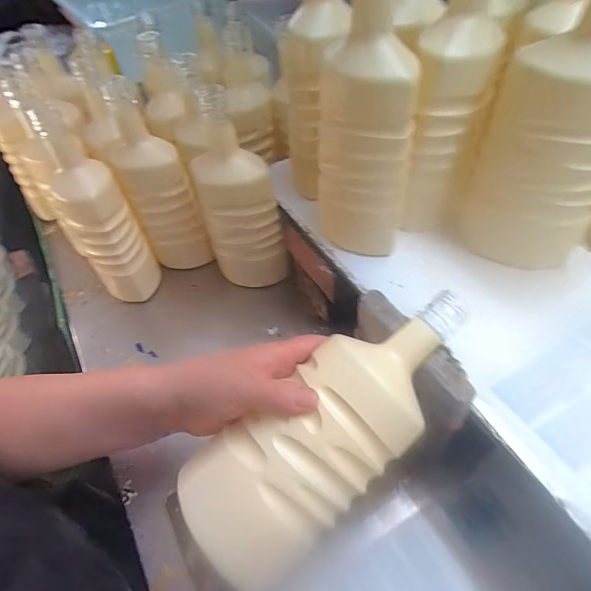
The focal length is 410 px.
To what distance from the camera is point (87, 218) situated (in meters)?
0.453

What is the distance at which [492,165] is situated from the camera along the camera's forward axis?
1.200 feet

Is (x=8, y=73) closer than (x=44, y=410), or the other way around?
(x=44, y=410)

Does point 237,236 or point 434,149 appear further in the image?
point 237,236

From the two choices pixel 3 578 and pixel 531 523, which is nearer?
pixel 3 578

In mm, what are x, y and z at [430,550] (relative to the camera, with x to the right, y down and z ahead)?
(120, 226, 361)

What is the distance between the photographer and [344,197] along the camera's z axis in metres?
0.391

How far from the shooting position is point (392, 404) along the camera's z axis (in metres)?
0.287

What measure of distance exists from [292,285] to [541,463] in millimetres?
364

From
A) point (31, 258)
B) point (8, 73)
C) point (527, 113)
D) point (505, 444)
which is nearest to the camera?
point (505, 444)

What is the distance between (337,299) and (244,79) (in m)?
0.352

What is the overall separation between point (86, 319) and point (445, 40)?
0.521 metres

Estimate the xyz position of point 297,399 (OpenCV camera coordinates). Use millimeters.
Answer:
(2, 73, 287)

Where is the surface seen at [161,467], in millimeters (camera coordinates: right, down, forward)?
(-151, 194, 462)

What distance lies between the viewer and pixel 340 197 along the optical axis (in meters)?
0.394

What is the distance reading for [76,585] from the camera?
0.271 meters

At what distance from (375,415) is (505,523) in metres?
0.187

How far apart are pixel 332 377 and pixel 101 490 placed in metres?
0.316

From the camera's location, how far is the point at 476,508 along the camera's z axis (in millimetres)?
369

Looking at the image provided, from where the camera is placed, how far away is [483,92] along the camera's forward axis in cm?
34.9

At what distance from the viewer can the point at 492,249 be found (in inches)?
16.03

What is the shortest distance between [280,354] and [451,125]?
0.254m

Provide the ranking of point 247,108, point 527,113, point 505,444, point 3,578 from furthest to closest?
point 247,108 → point 527,113 → point 505,444 → point 3,578
